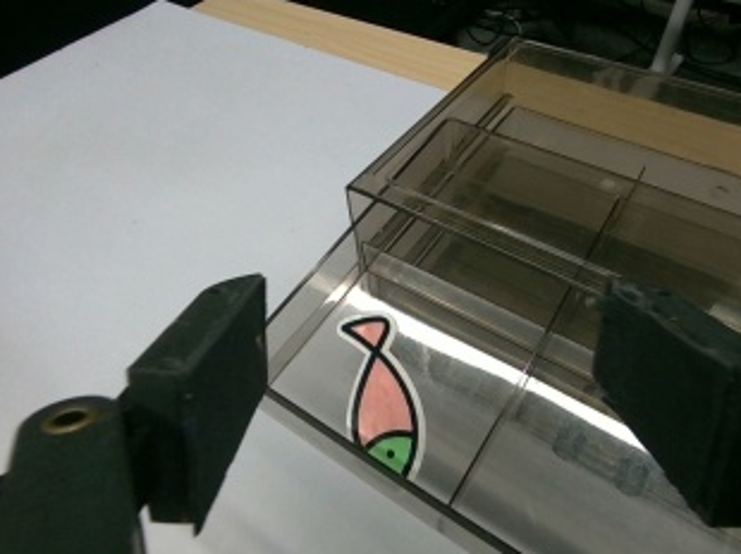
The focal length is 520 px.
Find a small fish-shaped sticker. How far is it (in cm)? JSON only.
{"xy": [386, 409], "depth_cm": 15.9}
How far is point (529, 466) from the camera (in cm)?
22.0
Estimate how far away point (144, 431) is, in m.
0.07
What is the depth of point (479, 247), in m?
0.17
